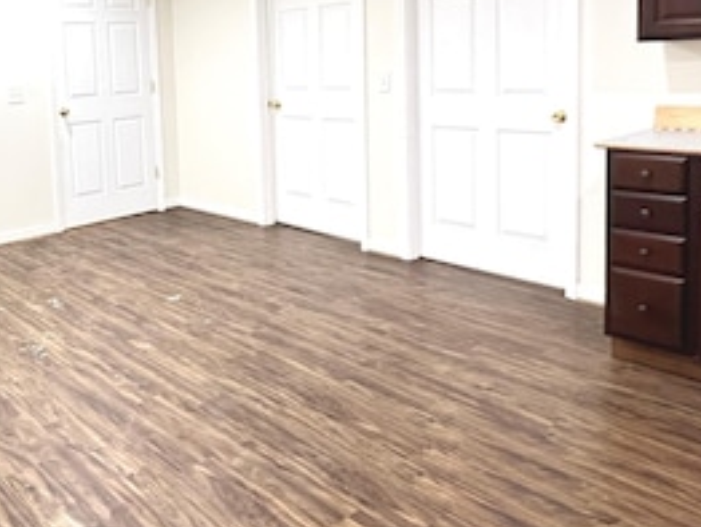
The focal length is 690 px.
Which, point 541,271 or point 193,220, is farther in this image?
point 193,220

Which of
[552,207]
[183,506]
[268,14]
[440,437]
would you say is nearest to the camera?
[183,506]

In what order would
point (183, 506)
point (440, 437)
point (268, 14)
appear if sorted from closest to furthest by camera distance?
1. point (183, 506)
2. point (440, 437)
3. point (268, 14)

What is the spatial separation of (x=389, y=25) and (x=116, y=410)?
2942mm

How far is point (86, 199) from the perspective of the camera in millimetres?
5402

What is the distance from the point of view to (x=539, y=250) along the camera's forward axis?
14.2 feet

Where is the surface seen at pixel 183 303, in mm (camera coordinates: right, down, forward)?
(-953, 210, 3881)

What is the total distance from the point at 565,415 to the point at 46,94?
403 cm

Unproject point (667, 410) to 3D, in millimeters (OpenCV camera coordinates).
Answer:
(1086, 477, 3077)

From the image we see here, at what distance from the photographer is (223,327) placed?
3.59 meters

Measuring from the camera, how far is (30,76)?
475cm

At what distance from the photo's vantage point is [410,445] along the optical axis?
2699 millimetres

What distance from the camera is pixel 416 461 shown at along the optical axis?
2.61 m

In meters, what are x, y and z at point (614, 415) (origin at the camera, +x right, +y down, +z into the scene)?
(0.89, 0.50, 3.01)

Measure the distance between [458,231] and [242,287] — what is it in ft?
4.66

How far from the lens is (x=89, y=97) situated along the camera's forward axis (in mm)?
5196

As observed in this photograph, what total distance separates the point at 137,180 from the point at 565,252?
339 centimetres

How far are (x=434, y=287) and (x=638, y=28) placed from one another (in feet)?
5.62

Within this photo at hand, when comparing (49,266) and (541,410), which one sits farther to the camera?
(49,266)

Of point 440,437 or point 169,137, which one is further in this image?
point 169,137

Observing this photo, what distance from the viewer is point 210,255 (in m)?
4.77

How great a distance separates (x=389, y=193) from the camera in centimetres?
478

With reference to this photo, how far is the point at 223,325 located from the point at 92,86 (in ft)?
8.93
